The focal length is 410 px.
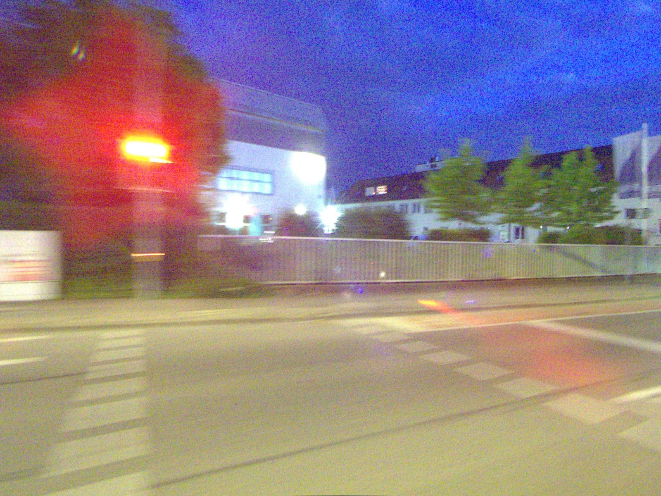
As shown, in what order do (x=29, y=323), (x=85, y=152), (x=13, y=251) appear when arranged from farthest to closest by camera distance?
(x=85, y=152), (x=13, y=251), (x=29, y=323)

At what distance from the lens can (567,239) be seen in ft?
56.2

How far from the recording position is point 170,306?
8.75 meters

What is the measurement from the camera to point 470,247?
13182 millimetres

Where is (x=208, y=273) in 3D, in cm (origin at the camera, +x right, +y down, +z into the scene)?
(-304, 62, 1022)

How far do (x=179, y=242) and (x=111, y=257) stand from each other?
152 cm

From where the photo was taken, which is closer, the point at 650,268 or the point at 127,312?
the point at 127,312

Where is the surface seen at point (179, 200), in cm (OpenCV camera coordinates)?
(-474, -144, 1297)

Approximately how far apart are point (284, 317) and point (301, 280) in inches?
111

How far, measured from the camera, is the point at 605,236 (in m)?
16.9

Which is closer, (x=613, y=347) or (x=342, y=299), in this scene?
(x=613, y=347)

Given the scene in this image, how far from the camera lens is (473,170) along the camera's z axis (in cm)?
1448

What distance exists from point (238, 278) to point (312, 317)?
278cm

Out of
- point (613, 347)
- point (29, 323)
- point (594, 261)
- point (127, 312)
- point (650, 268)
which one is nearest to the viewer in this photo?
point (613, 347)

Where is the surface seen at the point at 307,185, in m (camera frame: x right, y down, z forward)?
(-2.14, -5.51, 37.51)

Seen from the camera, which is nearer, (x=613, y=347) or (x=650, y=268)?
(x=613, y=347)

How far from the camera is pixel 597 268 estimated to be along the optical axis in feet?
52.8

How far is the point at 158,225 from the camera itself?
1008cm

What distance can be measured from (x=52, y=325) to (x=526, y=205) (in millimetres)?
16721

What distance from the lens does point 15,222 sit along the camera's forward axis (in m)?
9.21

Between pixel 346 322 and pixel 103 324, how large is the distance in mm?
4397

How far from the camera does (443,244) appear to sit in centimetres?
1342

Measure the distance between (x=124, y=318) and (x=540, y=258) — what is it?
44.1ft
